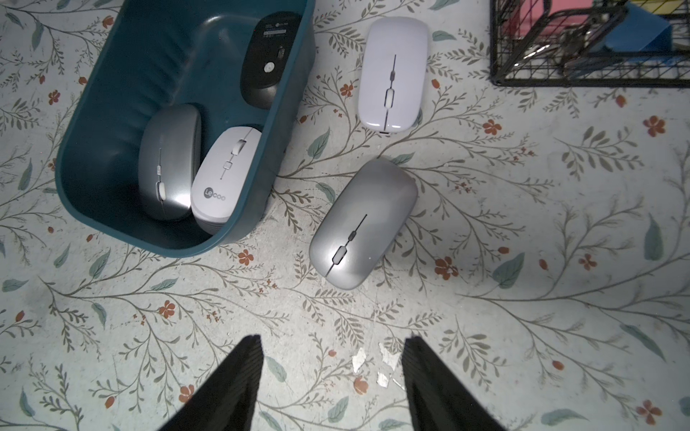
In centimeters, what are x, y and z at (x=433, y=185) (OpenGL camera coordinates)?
(8.9, 2.3, -22.0)

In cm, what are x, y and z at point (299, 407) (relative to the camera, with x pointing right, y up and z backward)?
(-3.1, -15.5, -20.6)

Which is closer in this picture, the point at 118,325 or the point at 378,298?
the point at 378,298

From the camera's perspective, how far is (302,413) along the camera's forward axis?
0.20 metres

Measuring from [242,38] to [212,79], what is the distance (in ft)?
0.17

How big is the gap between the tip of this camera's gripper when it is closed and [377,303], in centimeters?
12.3

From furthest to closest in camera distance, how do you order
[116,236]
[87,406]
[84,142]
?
[87,406] > [84,142] > [116,236]

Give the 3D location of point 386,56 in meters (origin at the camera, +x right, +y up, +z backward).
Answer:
(0.045, 0.130, -0.217)

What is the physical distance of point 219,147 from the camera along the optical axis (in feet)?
0.73

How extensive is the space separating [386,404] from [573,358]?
151mm

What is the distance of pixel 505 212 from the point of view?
21.0 centimetres

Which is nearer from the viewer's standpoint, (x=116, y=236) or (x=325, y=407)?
(x=116, y=236)

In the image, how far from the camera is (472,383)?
7.63 inches

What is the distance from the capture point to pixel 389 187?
20.2cm

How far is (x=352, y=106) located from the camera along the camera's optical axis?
0.24 metres

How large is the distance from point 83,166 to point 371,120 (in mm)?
244

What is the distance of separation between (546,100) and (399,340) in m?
0.24

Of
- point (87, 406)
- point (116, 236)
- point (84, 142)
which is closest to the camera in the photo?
point (116, 236)

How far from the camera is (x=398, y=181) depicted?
20.4 cm

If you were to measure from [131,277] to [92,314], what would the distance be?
5.1 cm

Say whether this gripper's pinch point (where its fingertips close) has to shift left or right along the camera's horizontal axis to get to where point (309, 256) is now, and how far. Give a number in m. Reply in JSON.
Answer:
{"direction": "left", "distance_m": 0.024}

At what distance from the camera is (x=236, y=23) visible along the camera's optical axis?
262 mm

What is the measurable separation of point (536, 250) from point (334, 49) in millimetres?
259

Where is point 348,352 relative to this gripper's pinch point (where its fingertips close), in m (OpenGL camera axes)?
(0.010, -0.062, -0.112)

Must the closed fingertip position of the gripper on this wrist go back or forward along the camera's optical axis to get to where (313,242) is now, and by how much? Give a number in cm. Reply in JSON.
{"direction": "forward", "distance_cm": 11.2}

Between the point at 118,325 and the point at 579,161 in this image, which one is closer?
the point at 579,161

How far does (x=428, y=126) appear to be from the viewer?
0.23 m
